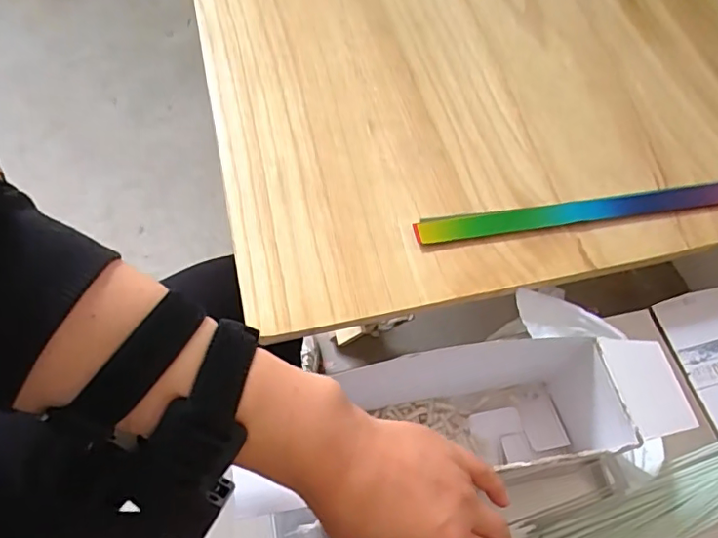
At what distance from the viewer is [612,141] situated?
1.743ft

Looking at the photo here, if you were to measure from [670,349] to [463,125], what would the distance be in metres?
0.285

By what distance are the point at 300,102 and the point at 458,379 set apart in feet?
1.025

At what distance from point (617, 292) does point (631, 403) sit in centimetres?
17.6

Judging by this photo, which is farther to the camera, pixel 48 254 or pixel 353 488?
pixel 353 488

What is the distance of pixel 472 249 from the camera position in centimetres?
47.6

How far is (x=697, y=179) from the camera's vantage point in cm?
52.5

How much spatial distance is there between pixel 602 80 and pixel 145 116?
1.002 metres

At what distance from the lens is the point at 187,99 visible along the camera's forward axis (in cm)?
117.8

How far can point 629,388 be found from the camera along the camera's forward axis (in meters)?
0.365

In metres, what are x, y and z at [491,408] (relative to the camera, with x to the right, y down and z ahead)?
(0.109, 0.115, 0.451)

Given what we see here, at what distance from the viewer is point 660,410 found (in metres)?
0.362

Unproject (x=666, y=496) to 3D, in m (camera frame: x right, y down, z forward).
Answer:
(0.241, 0.178, 0.427)

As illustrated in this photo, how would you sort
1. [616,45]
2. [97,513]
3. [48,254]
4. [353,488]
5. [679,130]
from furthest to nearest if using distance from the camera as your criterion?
1. [616,45]
2. [679,130]
3. [97,513]
4. [353,488]
5. [48,254]

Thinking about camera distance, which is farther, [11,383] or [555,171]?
[555,171]

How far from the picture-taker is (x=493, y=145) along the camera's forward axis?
528mm

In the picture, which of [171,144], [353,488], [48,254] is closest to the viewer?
[48,254]

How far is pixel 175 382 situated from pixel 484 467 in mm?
185

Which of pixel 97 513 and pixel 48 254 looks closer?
pixel 48 254

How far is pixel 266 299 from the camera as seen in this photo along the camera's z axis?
437 mm

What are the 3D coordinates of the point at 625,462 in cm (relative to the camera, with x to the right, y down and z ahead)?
(20.3, 14.7, 41.6)

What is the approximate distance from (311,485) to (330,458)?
16mm

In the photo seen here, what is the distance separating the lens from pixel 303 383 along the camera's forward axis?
266 millimetres
